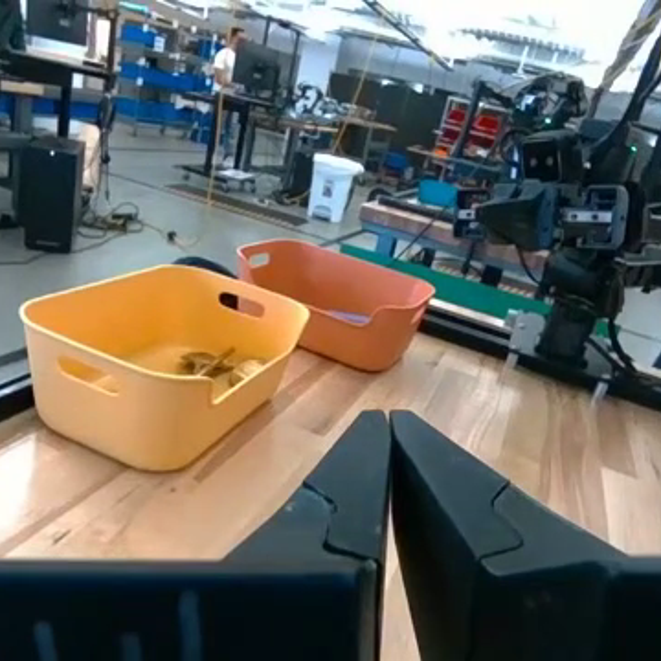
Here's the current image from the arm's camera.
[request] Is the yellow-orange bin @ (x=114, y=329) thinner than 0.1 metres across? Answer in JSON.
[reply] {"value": false}
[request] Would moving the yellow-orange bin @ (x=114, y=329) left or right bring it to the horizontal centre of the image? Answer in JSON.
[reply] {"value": "right"}
